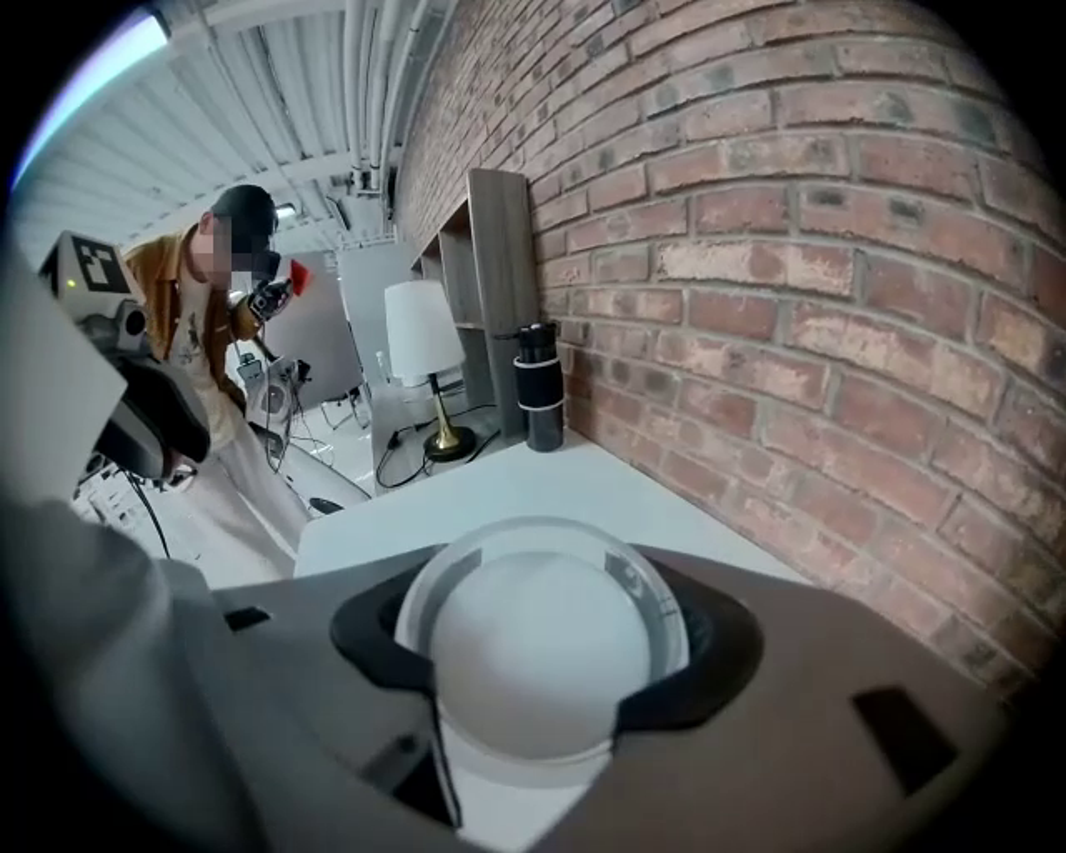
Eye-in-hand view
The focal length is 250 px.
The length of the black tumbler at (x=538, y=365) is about 24.8 centimetres.
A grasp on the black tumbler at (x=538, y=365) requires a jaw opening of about 8.0 centimetres.
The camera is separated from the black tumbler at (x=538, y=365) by 43.4 centimetres.
